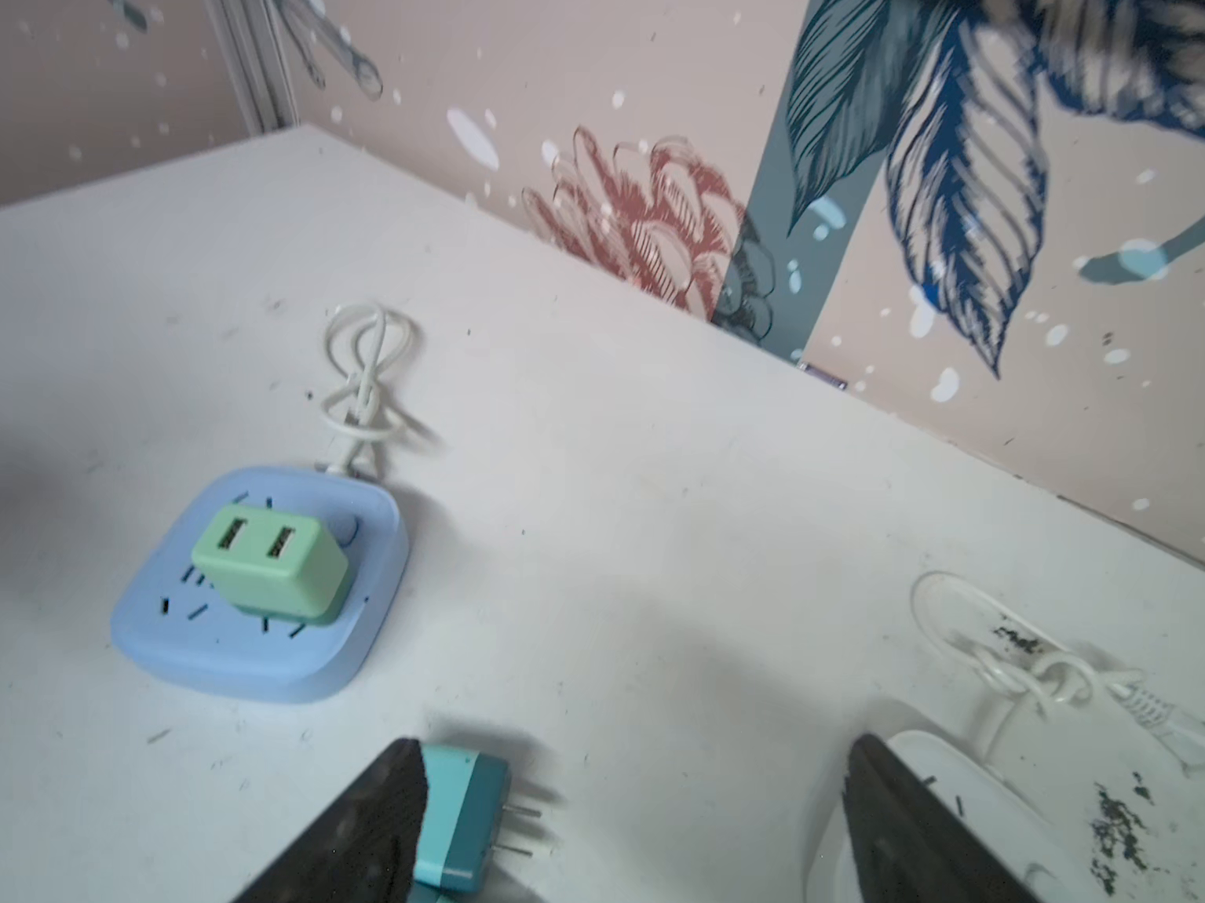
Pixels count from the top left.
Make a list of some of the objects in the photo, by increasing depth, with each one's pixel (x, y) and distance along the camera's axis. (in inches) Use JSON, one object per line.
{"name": "green USB charger", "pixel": [264, 562], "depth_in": 7.6}
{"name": "teal plug adapter", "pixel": [469, 790], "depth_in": 8.0}
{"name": "blue power strip", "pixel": [169, 620], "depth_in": 8.6}

